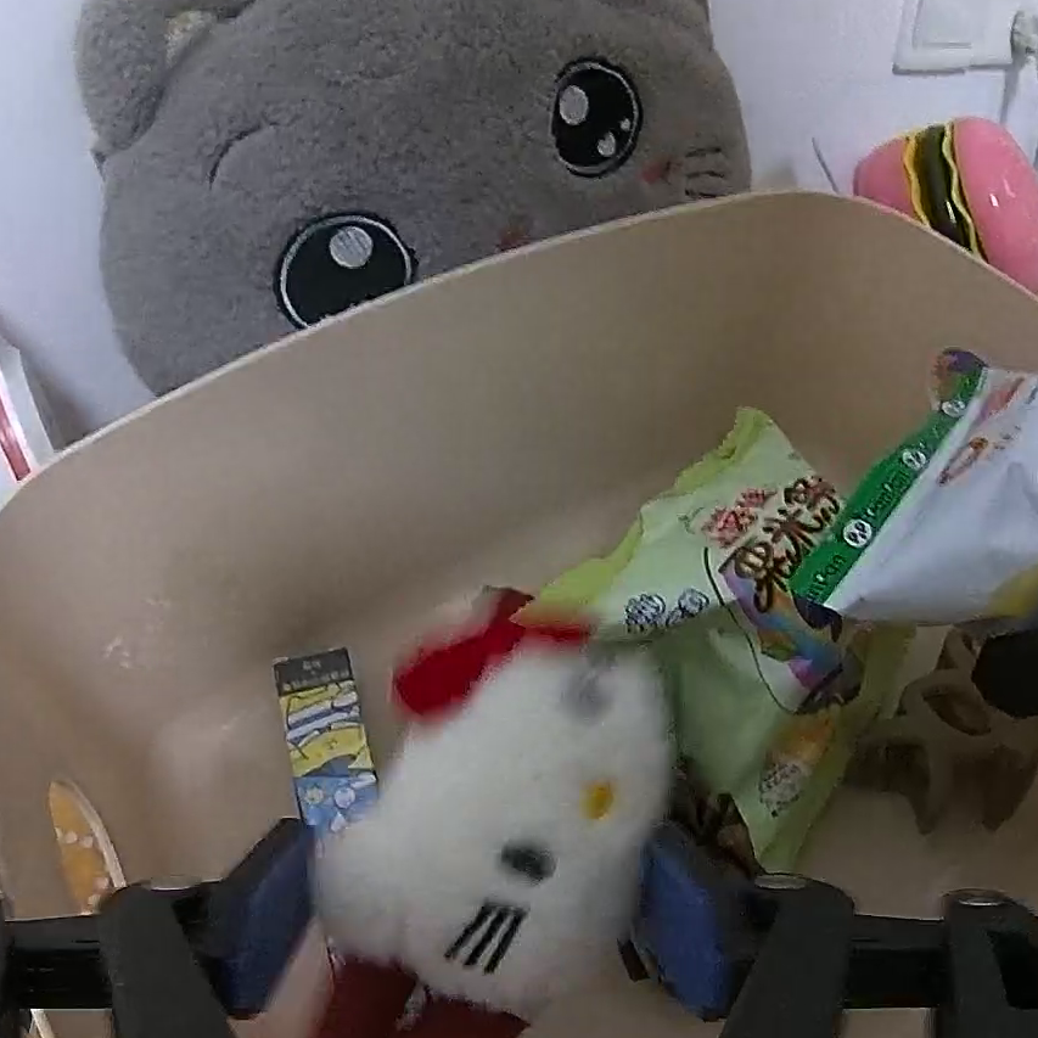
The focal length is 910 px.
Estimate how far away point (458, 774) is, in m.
0.13
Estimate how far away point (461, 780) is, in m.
0.13
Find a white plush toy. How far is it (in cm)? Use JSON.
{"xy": [484, 882], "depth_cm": 12.1}
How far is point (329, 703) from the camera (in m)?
0.27
